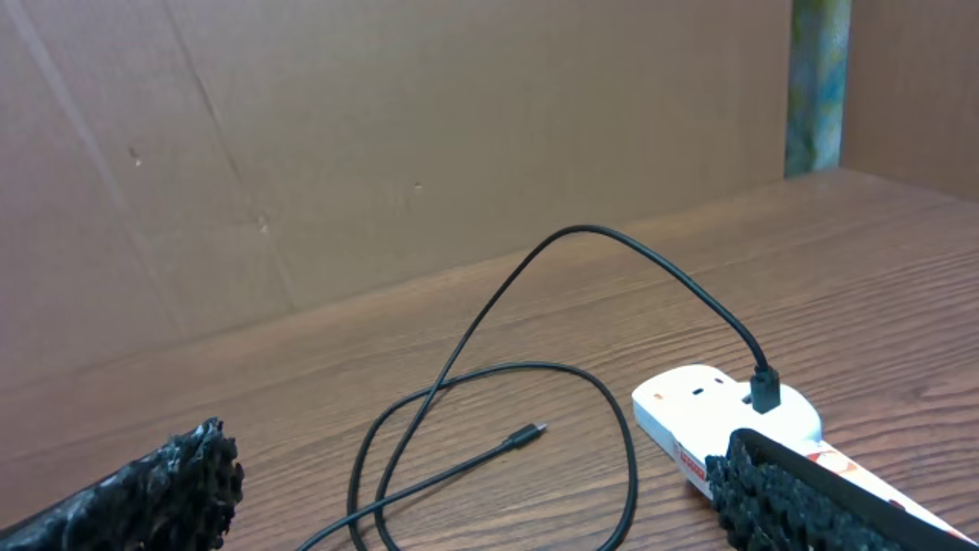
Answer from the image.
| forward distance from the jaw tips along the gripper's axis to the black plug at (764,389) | 14 centimetres |
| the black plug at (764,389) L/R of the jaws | Right |
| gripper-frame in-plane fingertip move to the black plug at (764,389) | Right 14 centimetres / down 9 centimetres |
